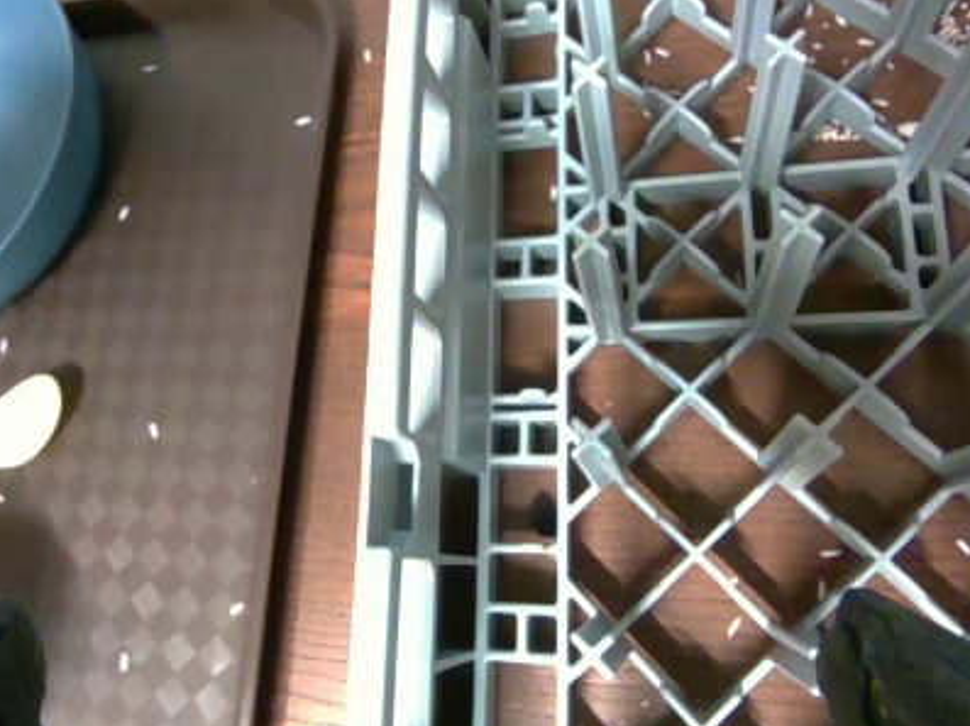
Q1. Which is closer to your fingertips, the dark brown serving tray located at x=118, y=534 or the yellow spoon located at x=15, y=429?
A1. the dark brown serving tray

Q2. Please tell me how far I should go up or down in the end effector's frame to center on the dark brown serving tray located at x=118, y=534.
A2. down by 5.2 inches

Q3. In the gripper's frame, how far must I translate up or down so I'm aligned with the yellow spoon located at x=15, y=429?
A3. down by 4.0 inches

